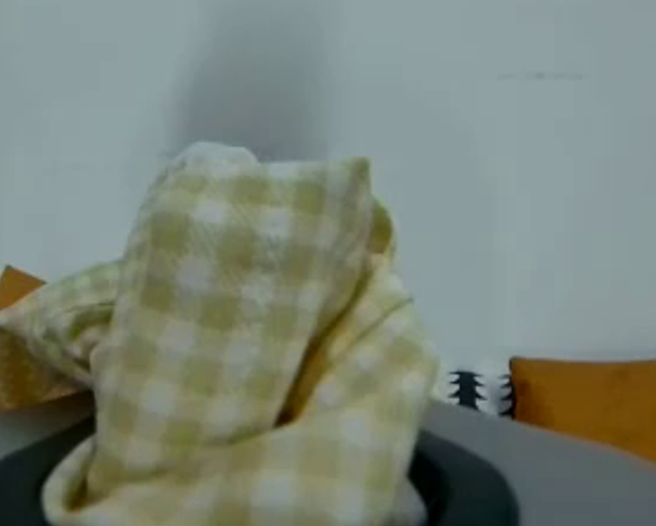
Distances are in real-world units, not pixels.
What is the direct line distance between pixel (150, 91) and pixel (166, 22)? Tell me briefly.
The distance separating pixel (150, 91) and pixel (166, 22) is roughly 11cm.
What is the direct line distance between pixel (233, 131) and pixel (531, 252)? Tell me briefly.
The distance separating pixel (233, 131) and pixel (531, 252) is roughly 41cm.
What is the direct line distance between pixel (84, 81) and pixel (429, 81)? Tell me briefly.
The distance separating pixel (84, 81) and pixel (429, 81) is roughly 57cm.
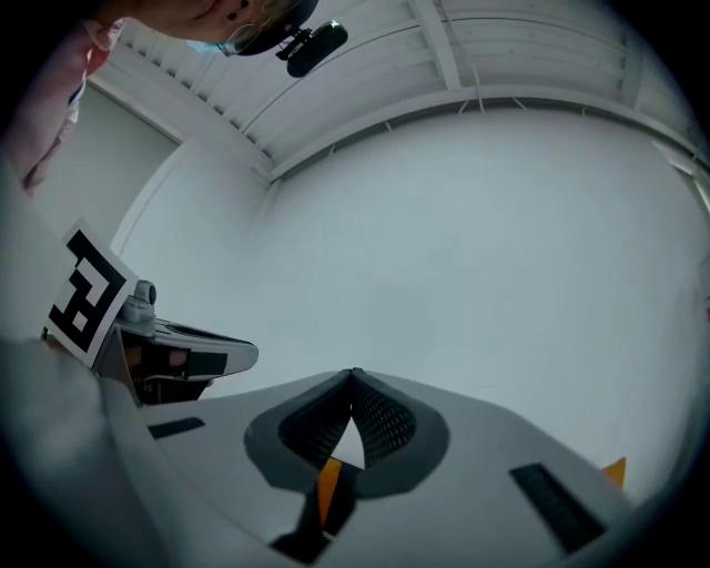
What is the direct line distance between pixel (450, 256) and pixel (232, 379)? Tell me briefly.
The distance separating pixel (450, 256) and pixel (232, 379) is roughly 140cm.
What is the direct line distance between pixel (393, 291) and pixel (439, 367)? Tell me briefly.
The distance separating pixel (393, 291) and pixel (439, 367) is roughly 30cm.
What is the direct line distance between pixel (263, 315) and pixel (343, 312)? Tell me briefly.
The distance separating pixel (263, 315) and pixel (343, 312) is roughly 56cm.
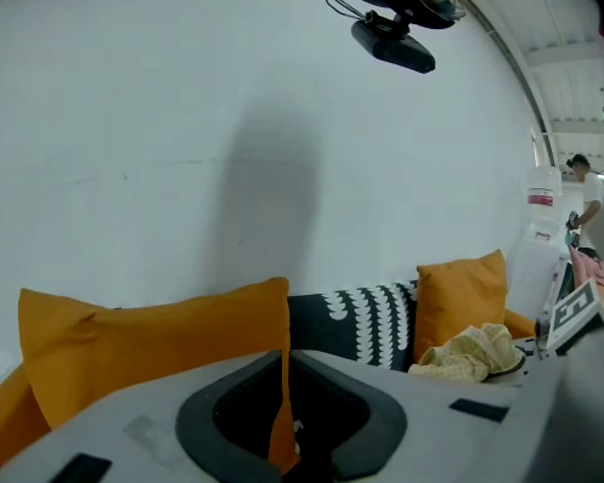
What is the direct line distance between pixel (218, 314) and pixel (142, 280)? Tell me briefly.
The distance separating pixel (218, 314) and pixel (142, 280) is roughly 24cm.
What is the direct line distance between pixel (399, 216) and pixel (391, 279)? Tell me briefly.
The distance separating pixel (399, 216) and pixel (391, 279) is roughly 18cm.
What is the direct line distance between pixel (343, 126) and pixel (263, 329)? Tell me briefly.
The distance separating pixel (343, 126) and pixel (263, 329) is roughly 43cm.
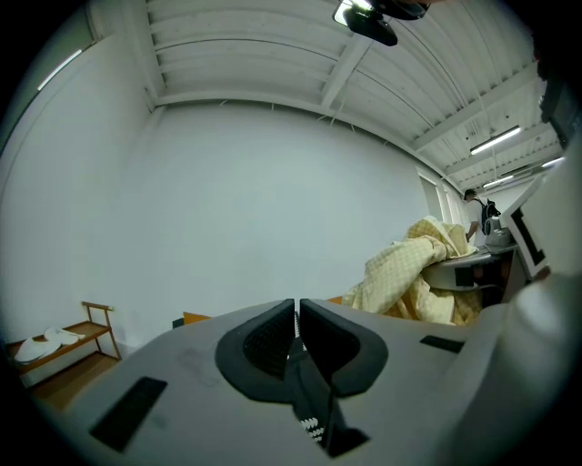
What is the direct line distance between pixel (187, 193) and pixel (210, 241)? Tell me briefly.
The distance separating pixel (187, 193) and pixel (210, 241) is roughly 41cm.
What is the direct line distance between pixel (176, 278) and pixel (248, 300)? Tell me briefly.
The distance separating pixel (176, 278) and pixel (248, 300) is roughly 52cm.
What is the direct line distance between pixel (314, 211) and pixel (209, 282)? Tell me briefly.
The distance separating pixel (314, 211) and pixel (209, 282) is roughly 96cm.
